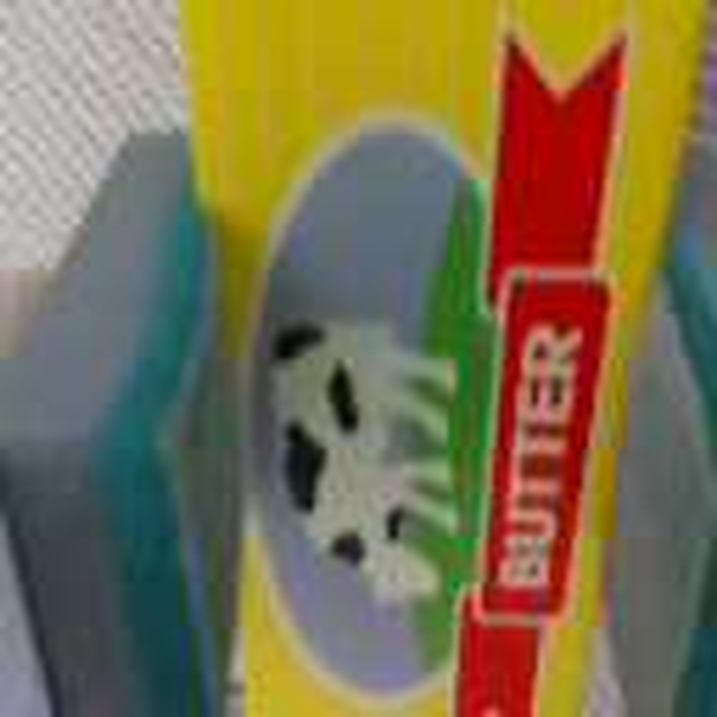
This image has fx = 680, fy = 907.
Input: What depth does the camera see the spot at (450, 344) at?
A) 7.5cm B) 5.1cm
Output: A
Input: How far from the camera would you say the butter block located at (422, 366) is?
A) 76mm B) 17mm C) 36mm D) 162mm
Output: A
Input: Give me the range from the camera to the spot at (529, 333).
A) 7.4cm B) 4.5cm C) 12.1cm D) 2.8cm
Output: A
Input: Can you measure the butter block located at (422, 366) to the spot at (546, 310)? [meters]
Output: 0.014m
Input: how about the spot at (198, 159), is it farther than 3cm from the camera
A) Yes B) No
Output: A
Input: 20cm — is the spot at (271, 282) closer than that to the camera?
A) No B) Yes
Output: B
